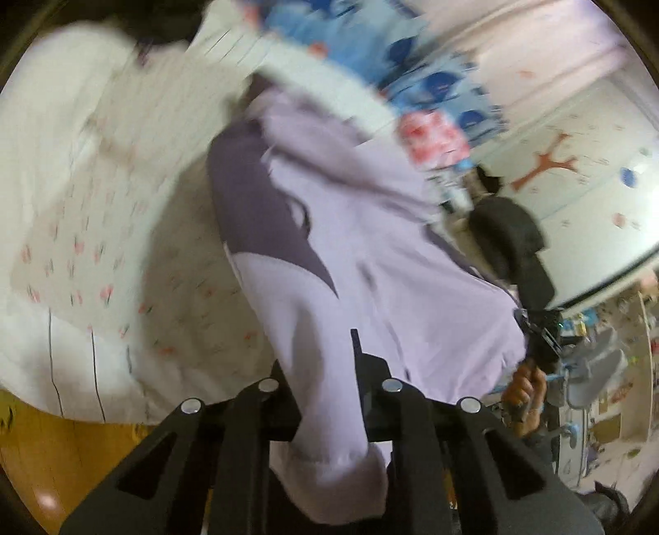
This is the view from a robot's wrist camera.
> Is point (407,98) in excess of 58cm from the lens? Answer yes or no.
Yes
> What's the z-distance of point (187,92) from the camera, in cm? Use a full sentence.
The range from the camera to point (187,92) is 31.2cm.
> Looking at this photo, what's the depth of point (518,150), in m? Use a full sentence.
The z-distance from the camera to point (518,150) is 1.369m.
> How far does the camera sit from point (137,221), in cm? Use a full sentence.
The depth of point (137,221) is 20.6cm.
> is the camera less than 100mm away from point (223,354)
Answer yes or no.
No
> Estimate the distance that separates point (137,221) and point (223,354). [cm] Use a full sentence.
distance from point (137,221) to point (223,354) is roughly 16.8cm
